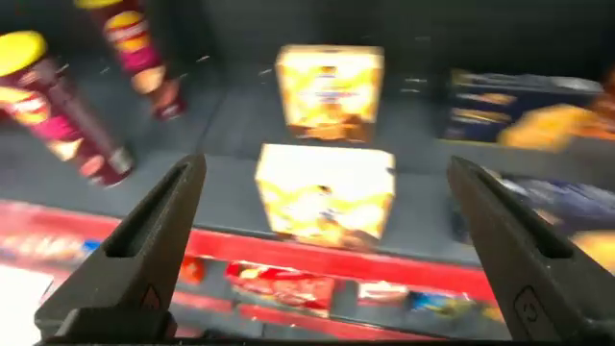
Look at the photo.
Out of the yellow box at 325,185 and the maroon chip can at 41,102, closest to the camera is the yellow box.
Measured in 3D, the distance from the maroon chip can at 41,102 to the yellow box at 325,185 is 33.0 centimetres.
To grasp the yellow box at 325,185, the gripper must open about 12.0 centimetres.
